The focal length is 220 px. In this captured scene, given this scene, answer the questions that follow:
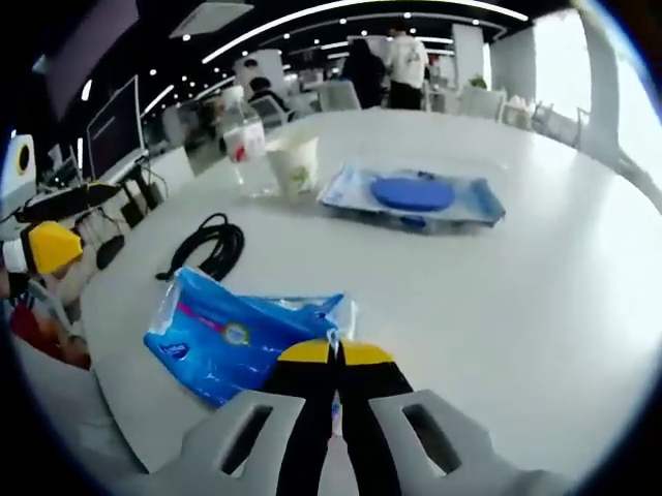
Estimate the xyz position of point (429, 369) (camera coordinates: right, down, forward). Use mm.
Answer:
(60, 80, 114)

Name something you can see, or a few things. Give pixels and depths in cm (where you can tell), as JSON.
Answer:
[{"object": "blue wipes pack", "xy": [233, 338], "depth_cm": 11.9}, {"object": "white table", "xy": [537, 300]}, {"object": "black cable coil", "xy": [211, 245]}]

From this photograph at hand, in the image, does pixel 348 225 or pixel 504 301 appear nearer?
pixel 504 301

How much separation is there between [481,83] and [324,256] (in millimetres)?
3590

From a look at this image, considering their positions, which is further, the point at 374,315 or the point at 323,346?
the point at 374,315

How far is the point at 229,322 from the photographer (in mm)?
122

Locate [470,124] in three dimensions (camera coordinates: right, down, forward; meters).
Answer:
(0.477, -0.424, 0.585)

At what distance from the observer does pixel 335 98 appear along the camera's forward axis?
2013 mm

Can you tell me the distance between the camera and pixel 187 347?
10.5 centimetres

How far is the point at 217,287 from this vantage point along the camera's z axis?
0.122 meters

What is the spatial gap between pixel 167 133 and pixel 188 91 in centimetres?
105.4

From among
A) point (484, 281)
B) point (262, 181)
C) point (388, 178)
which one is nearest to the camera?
point (484, 281)

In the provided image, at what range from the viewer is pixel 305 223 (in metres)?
0.250

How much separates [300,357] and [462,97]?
2153 mm

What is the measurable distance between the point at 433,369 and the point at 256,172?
0.316 metres

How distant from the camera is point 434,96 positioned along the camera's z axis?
2090mm

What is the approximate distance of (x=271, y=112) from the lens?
2.284 metres

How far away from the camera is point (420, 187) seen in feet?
0.840
